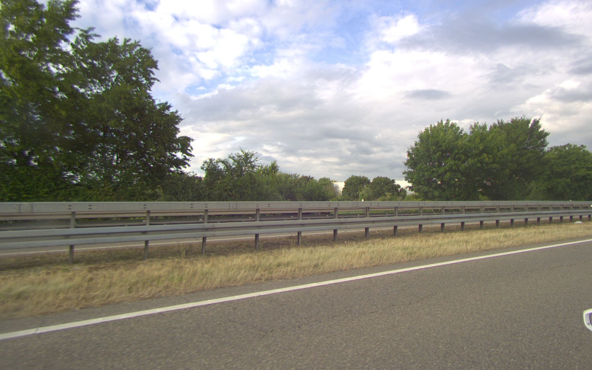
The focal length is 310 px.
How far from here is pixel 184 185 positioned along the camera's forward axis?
1934 centimetres

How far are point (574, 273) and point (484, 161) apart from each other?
96.6 feet

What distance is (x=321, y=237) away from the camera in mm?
9576

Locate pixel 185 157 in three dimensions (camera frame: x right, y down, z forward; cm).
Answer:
(-705, -169, 1990)

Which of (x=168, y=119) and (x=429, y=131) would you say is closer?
(x=168, y=119)

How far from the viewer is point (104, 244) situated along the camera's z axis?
25.4 feet

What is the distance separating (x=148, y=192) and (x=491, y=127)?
34377mm

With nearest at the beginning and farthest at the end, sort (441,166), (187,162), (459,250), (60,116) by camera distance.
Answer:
(459,250), (60,116), (187,162), (441,166)

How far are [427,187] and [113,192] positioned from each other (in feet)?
93.3

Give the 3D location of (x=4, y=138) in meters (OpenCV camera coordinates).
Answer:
(-13.68, -2.11, 14.66)

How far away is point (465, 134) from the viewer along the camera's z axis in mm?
32592

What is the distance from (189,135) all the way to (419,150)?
81.4 ft

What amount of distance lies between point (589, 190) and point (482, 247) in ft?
240

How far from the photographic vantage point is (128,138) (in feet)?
52.2

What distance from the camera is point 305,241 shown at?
8981mm

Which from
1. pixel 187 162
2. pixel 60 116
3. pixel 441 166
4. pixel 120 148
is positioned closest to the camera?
pixel 60 116

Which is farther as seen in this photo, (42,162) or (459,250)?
(42,162)

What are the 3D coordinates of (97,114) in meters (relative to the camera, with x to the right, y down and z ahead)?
(-9.69, -3.33, 15.28)

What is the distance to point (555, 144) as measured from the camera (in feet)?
163

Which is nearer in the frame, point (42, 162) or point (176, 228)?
point (176, 228)

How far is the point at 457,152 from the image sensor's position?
3126 cm

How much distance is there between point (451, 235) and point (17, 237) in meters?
10.7

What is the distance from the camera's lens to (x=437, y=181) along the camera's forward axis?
34.3 meters
